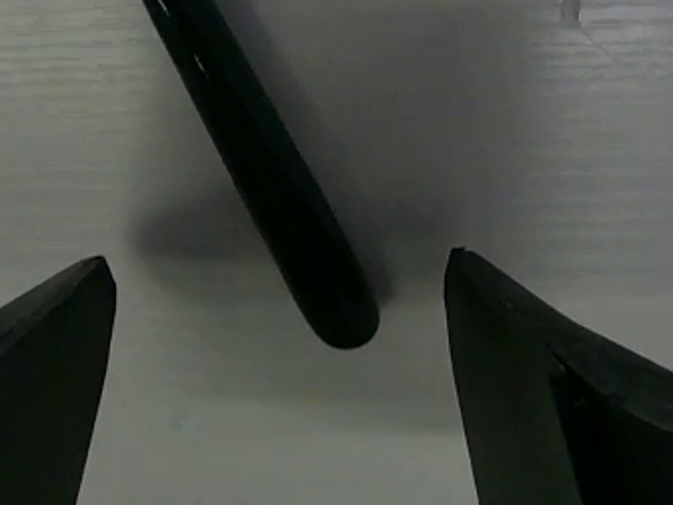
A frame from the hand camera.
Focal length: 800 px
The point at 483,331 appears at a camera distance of 12 cm.
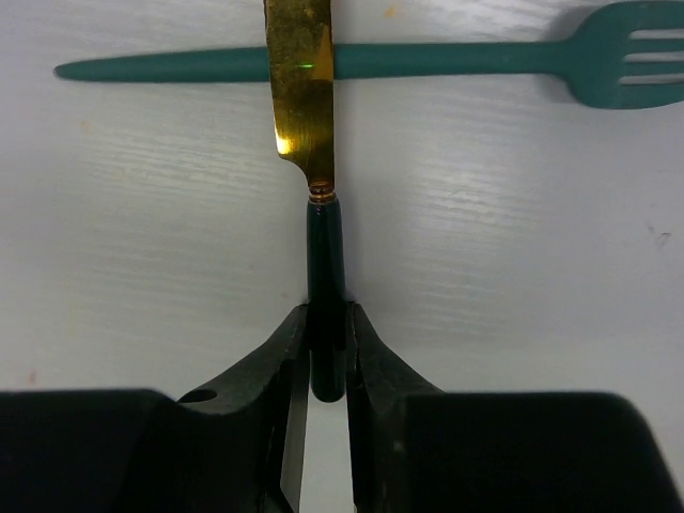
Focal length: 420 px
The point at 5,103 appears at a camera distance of 12 cm.
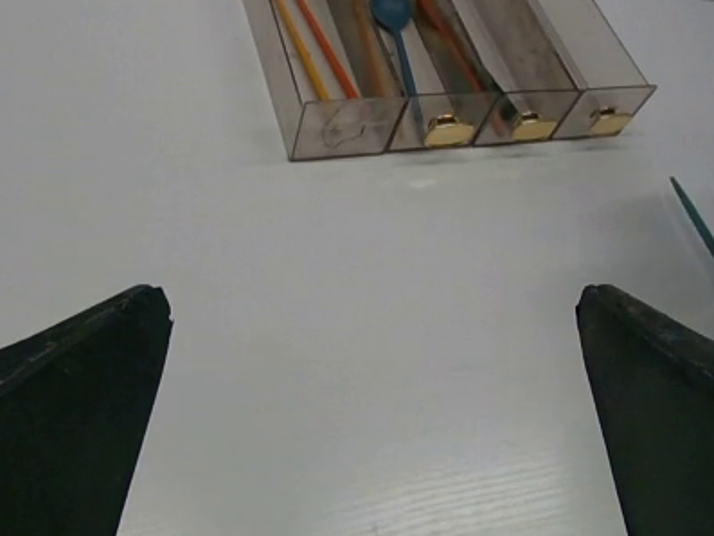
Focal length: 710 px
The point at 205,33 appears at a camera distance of 56 cm.
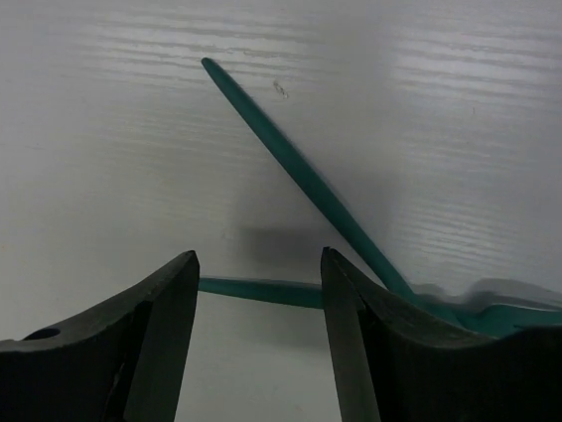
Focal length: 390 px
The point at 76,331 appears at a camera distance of 7 cm.
